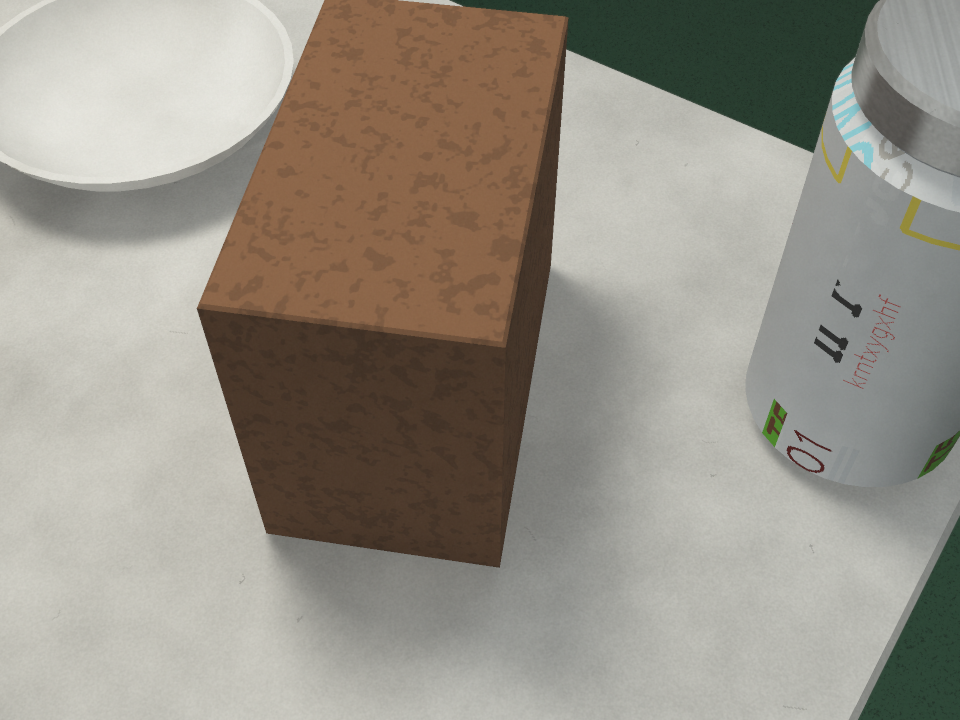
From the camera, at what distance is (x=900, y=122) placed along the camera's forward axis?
22.8 centimetres

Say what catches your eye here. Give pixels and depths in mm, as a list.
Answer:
- bowl [136, 88]: 420 mm

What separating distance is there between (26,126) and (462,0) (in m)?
1.557

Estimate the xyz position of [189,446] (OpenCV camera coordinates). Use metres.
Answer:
(-0.084, 0.025, 0.328)

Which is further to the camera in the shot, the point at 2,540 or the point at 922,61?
the point at 2,540

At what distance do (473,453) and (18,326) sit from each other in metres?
0.175

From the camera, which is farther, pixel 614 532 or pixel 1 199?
pixel 1 199

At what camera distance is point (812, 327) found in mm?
280

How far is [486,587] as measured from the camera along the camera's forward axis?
0.300 meters

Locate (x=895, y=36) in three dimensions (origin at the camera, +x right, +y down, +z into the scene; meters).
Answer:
(0.086, -0.067, 0.234)

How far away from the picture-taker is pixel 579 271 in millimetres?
369

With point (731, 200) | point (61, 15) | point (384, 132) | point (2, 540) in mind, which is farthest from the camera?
point (61, 15)

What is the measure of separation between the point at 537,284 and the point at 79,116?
0.663 feet

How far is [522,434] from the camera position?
0.330m

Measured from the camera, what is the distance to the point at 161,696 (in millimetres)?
282

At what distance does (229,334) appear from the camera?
0.784ft

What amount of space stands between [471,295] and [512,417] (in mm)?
50

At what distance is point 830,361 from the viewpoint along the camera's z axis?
28.1cm
